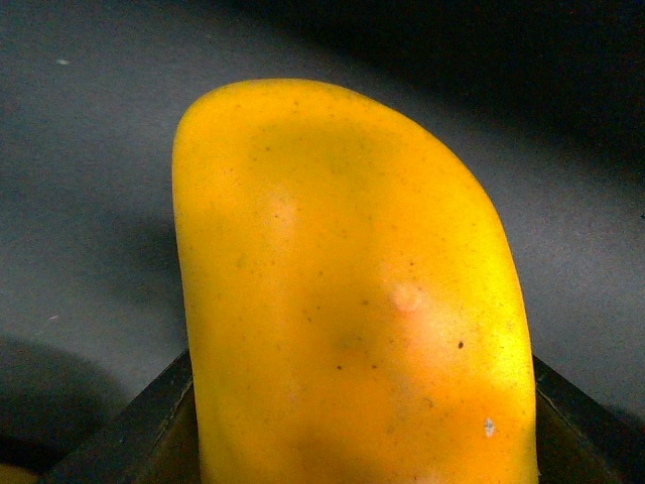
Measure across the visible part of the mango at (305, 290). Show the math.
Real size ≈ 6.0 cm
Edge pixels: (184, 301), (516, 271)
Apparent size = √((516 − 184)² + (301 − 271)²) = 333 px
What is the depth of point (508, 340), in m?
0.068
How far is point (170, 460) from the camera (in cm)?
7.1
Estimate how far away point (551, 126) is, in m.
0.132
